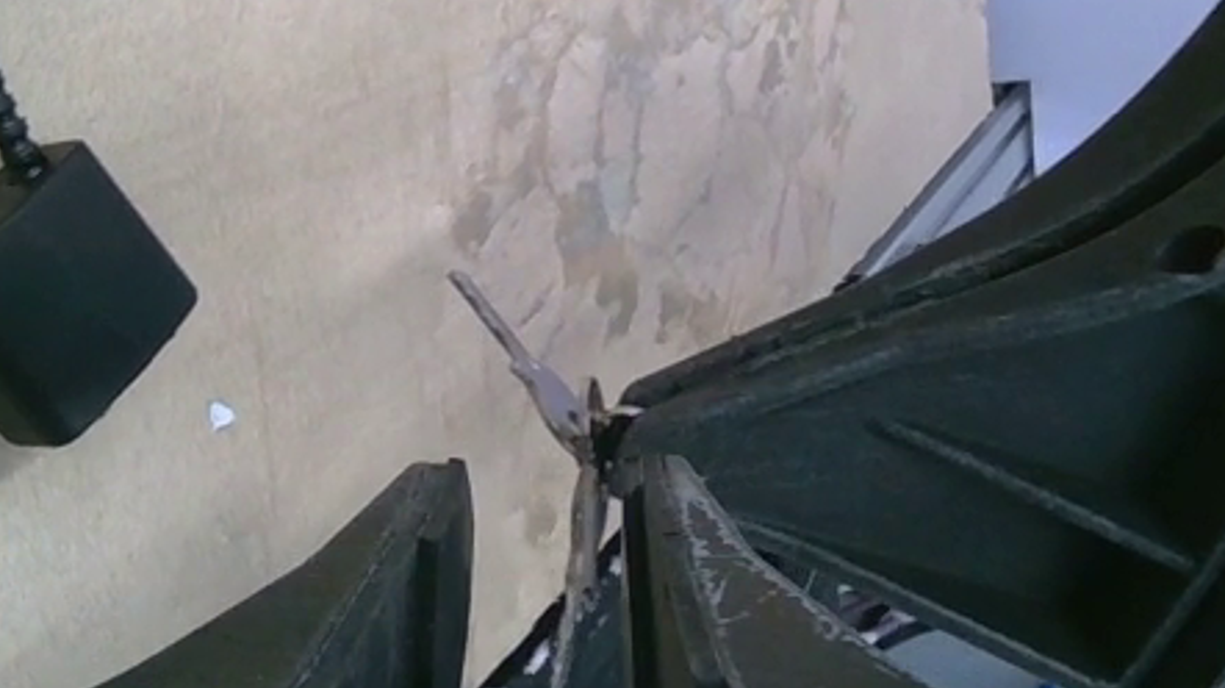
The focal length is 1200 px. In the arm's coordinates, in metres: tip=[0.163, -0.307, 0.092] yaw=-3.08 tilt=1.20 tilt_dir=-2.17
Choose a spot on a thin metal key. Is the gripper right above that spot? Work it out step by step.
Thin metal key: at (575, 436)
Spot straight below the gripper: (112, 429)
Gap right in the picture ≈ 0.015 m
Gap up in the picture ≈ 0.003 m
Picture right, in the arm's axes = (cos(yaw), sin(yaw)) = (cos(-3.08), sin(-3.08)) = (-0.998, -0.062)
Picture up, in the arm's axes = (-sin(yaw), cos(yaw)) = (0.062, -0.998)
Move = gap right × picture right + gap up × picture up = 0.015 × (-0.998, -0.062) + 0.003 × (0.062, -0.998) = (-0.015, -0.004) m
Goal = tip + move = (0.163, -0.307) + (-0.015, -0.004) = (0.148, -0.311) m
Length of the move = √((-0.015)² + (-0.004)²) = 0.016 m
Lined up (within 0.02 m)? 0.016 < 0.02, so yes
